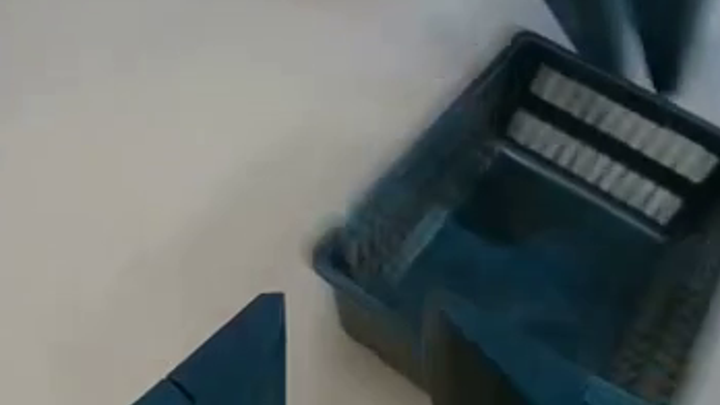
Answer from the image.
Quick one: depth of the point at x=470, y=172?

Around 30.0 centimeters

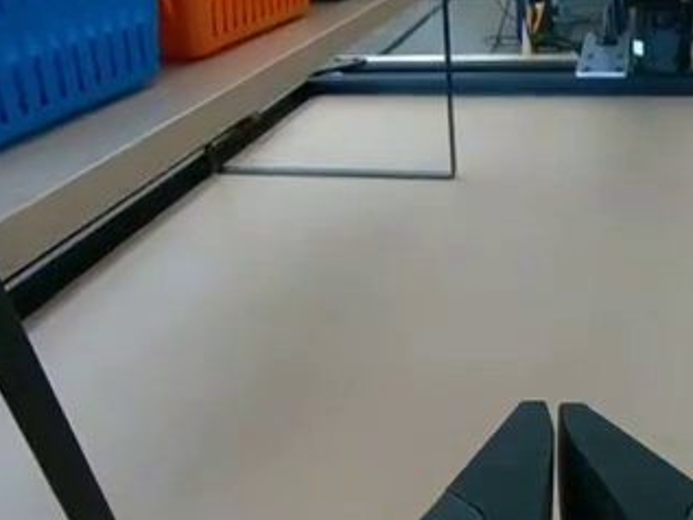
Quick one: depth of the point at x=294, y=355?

Around 33.8 centimeters

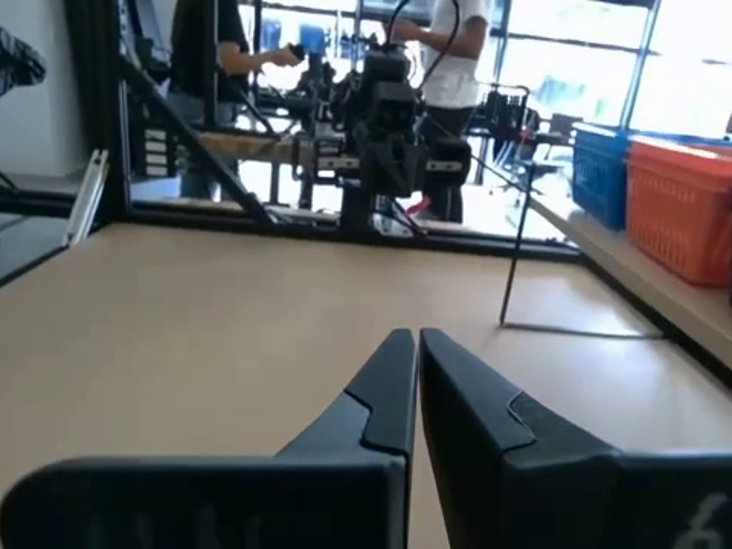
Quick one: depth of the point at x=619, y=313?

Around 57.4 centimeters

